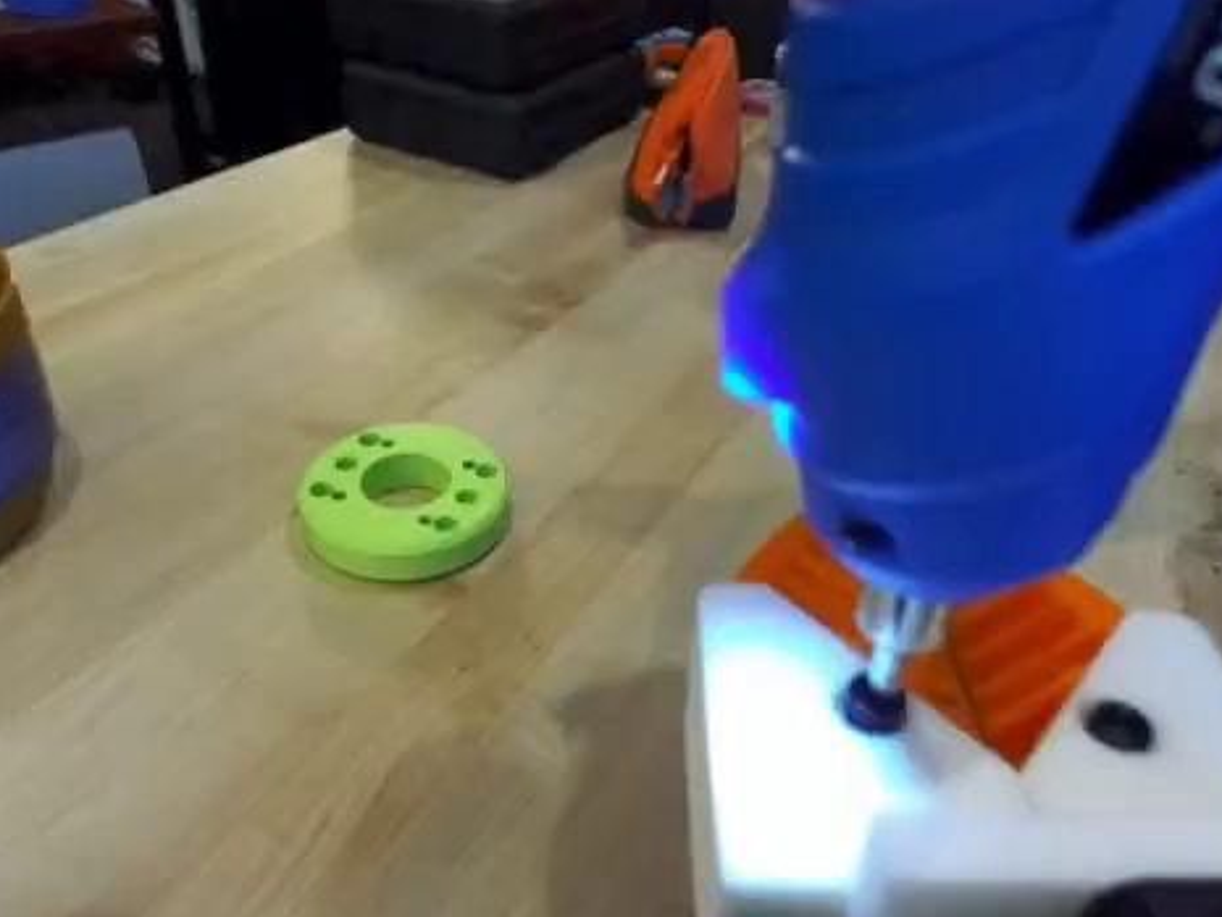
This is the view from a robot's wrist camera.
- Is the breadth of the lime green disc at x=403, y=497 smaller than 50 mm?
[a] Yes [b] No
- b
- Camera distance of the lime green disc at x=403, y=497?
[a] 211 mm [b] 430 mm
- b
